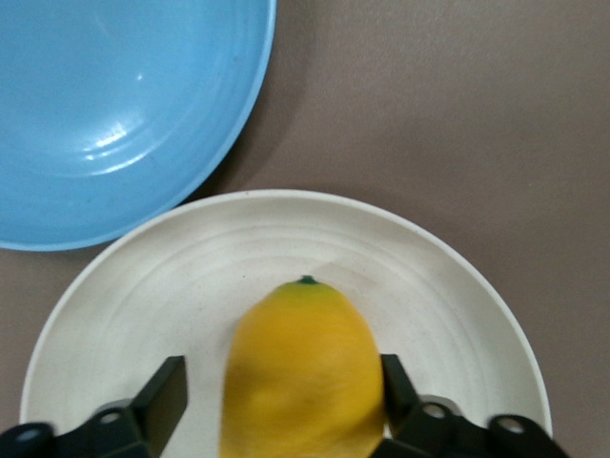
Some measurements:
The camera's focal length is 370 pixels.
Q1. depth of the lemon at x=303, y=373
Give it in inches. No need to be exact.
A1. About 5 in

